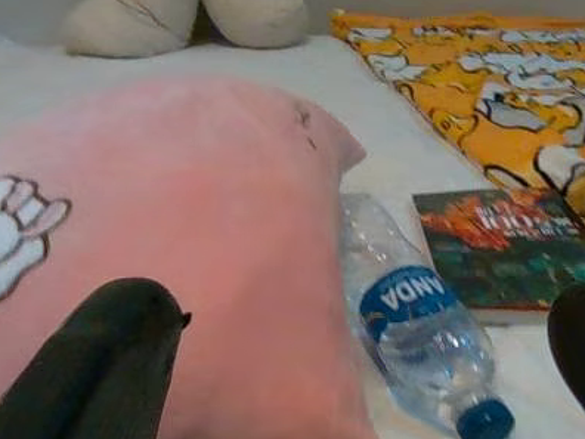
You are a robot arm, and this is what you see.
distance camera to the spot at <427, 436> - 0.327 m
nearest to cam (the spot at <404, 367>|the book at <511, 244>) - The spot at <404, 367>
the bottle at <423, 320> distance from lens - 0.352 m
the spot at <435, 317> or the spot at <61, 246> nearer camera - The spot at <61, 246>
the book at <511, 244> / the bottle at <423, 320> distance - 0.165 m
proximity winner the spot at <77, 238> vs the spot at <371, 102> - The spot at <77, 238>
